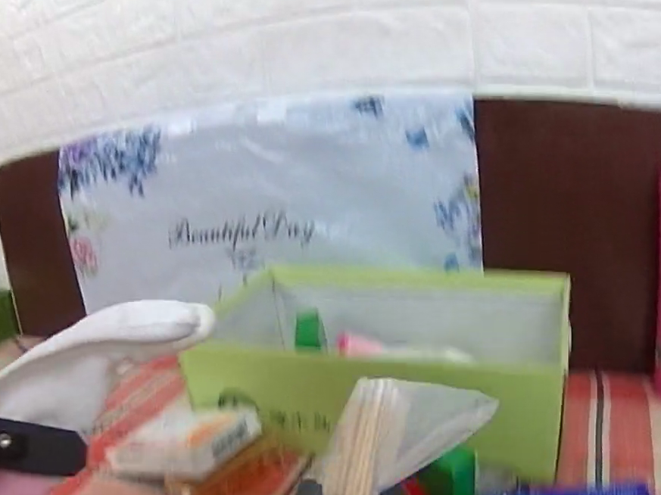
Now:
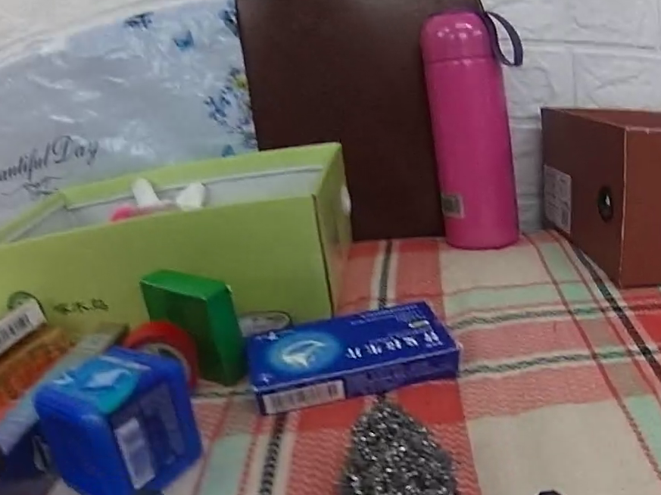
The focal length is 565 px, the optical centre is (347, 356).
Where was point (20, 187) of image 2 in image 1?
[222, 253]
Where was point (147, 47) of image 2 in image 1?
[376, 136]
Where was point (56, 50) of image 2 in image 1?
[275, 119]
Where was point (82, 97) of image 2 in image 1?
[300, 175]
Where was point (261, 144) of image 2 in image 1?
[487, 261]
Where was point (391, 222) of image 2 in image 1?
[601, 350]
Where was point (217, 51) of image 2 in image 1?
[451, 155]
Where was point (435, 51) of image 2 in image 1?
out of view
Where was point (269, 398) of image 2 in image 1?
out of view
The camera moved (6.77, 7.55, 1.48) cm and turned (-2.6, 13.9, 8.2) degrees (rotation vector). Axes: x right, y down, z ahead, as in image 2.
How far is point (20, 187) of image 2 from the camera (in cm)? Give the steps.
Match in image 1: (222, 253)
Lens distortion: too large to triangulate
Estimated depth ≈ 50.8 cm
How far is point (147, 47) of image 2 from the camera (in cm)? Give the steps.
Match in image 1: (376, 136)
Lens distortion: too large to triangulate
Estimated depth ≈ 44.0 cm
